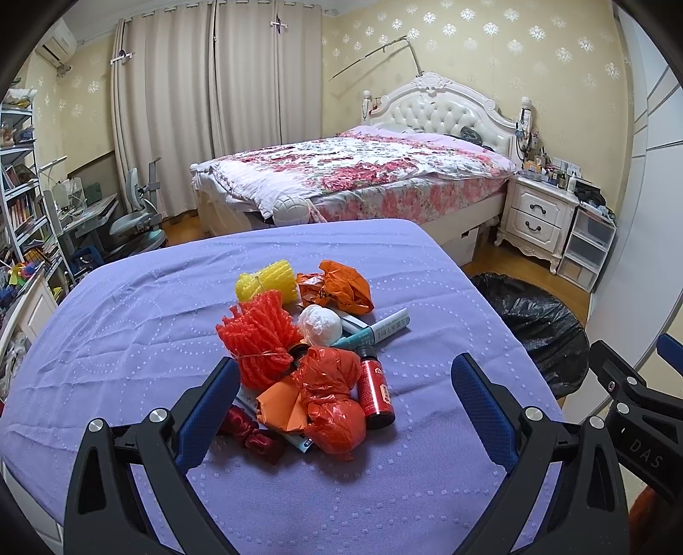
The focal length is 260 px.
Prompt: Tell me the distance between the camera and pixel (327, 486). A rough figure will do. Answer in a sentence.
Response: In camera coordinates, pixel (327, 486) has a depth of 138 mm.

Prompt: Next: pixel (496, 100) or pixel (180, 464), which is closer to the camera? Answer in a sentence.
Response: Of the two, pixel (496, 100) and pixel (180, 464), the one nearest the camera is pixel (180, 464).

Prompt: Can you measure pixel (429, 220) to pixel (535, 339)? A rough figure will do. Answer in a sentence.
Response: From pixel (429, 220) to pixel (535, 339) it is 769 mm.

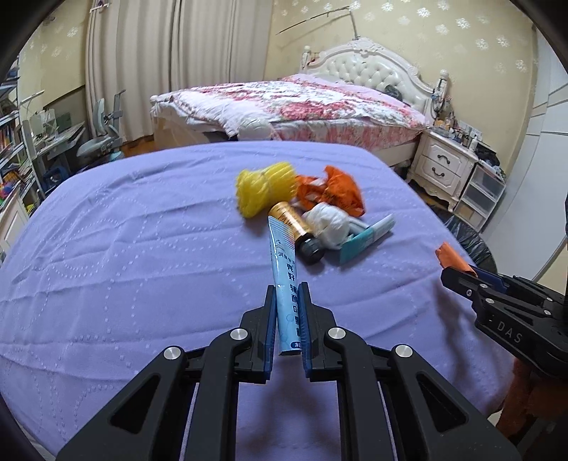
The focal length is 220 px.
Prompt: Tell me the distance between the camera and pixel (299, 139). A rough figure will do. Answer in a sentence.
Response: In camera coordinates, pixel (299, 139) has a depth of 691 mm.

Prompt: Next: pixel (187, 138) or pixel (245, 421), which is closer to the camera? Answer in a sentence.
Response: Of the two, pixel (187, 138) and pixel (245, 421), the one nearest the camera is pixel (245, 421).

Prompt: Can you measure pixel (386, 77) to pixel (245, 421)? A rough figure will do. Answer in a sentence.
Response: From pixel (386, 77) to pixel (245, 421) it is 2569 mm.

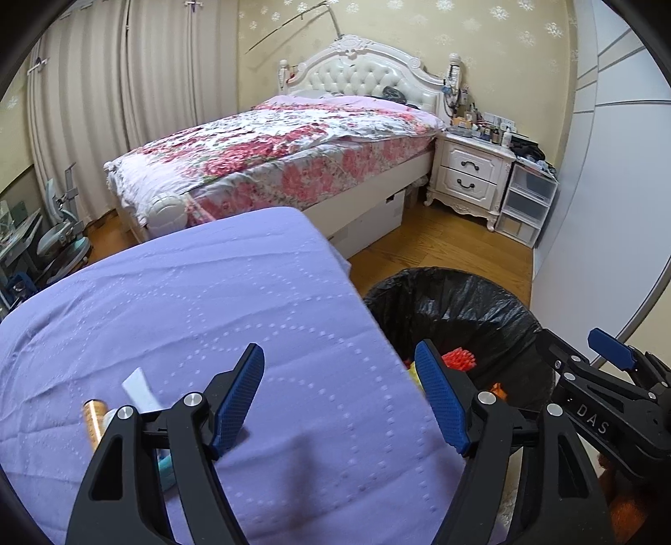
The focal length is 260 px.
Prompt: Tell me the distance between the camera and pixel (288, 180). A rough figure will do. Answer in a sentence.
Response: In camera coordinates, pixel (288, 180) has a depth of 685 mm.

Prompt: Next: pixel (339, 203) or pixel (300, 444), which is closer to the camera? Answer in a sentence.
Response: Of the two, pixel (339, 203) and pixel (300, 444), the one nearest the camera is pixel (300, 444).

Prompt: Can you measure pixel (287, 263) to pixel (288, 180)? A rough figure will do. Answer in a sentence.
Response: From pixel (287, 263) to pixel (288, 180) it is 521 mm.

